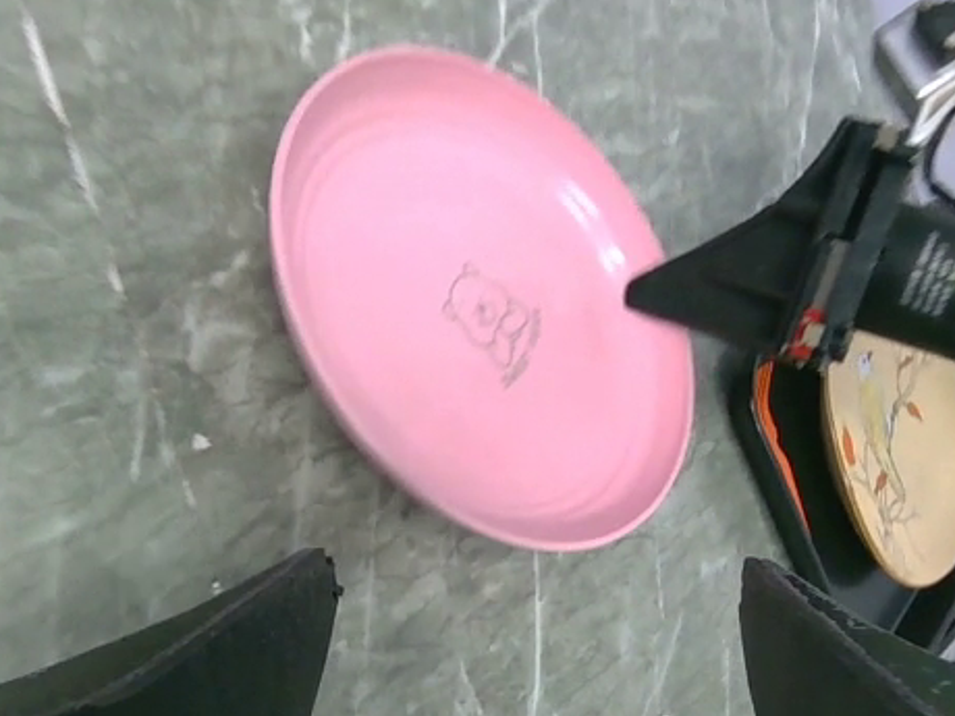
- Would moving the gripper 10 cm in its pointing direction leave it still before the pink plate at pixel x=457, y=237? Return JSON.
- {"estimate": true}
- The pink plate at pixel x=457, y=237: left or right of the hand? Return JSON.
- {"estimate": "left"}
